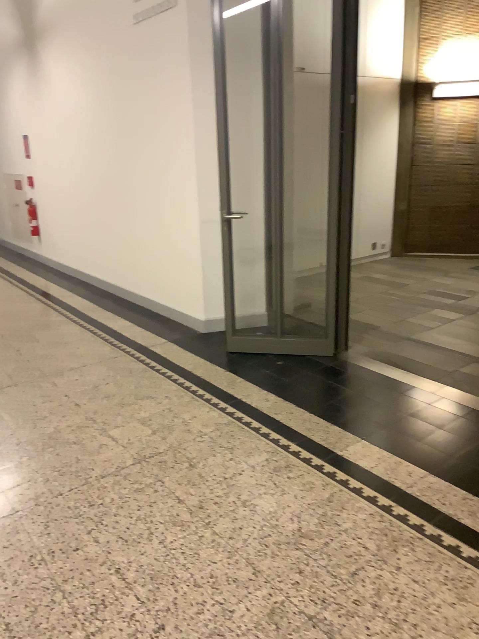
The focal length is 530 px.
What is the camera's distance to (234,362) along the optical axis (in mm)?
3877

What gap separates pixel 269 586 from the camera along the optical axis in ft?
6.18

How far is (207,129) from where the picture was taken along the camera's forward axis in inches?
159

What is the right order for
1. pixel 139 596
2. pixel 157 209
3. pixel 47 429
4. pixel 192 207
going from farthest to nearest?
1. pixel 157 209
2. pixel 192 207
3. pixel 47 429
4. pixel 139 596

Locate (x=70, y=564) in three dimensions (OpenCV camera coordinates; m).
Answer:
(-0.64, 0.95, 2.02)

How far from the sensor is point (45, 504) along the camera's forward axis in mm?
2363

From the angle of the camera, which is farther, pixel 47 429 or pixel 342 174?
pixel 342 174

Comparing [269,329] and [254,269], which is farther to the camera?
[254,269]

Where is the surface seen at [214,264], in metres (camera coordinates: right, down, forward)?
(-0.20, -0.39, 4.39)

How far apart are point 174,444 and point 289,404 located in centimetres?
77

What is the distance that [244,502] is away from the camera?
7.68 ft

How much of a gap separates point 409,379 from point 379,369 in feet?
0.77

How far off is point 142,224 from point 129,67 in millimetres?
1363

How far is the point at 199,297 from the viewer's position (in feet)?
14.8

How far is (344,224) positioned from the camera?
3.71 metres

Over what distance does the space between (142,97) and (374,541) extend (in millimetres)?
3958

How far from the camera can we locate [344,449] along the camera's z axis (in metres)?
2.72

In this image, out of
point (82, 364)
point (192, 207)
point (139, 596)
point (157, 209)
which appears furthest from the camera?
point (157, 209)

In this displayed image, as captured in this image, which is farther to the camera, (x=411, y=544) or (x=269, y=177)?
(x=269, y=177)

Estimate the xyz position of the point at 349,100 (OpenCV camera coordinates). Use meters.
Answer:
(0.72, -1.38, 3.45)

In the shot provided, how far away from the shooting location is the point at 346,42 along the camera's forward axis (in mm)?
3369

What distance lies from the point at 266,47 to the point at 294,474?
3129mm

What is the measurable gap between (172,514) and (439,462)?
130 centimetres
